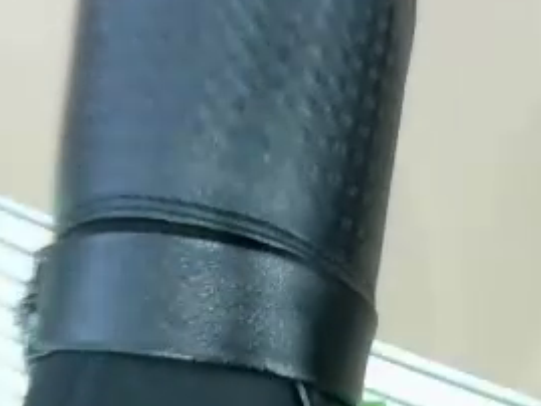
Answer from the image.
Query: What's the depth of point column 334, row 59 in this frame?
Result: 13.0 cm, roughly.
Query: Are the camera and point column 481, row 400 separated by more than 100 cm? Answer yes or no.
Result: No
Query: Tell me the distance from the camera to point column 336, row 316.
Result: It's 12.2 cm away.
